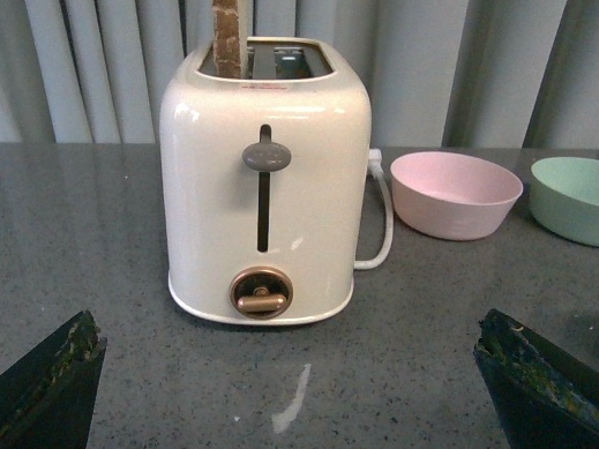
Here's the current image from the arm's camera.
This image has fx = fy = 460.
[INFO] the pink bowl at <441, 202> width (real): 10.9 centimetres
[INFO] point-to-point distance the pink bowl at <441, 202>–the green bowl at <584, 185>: 20.6 centimetres
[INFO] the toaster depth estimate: 23.1 centimetres
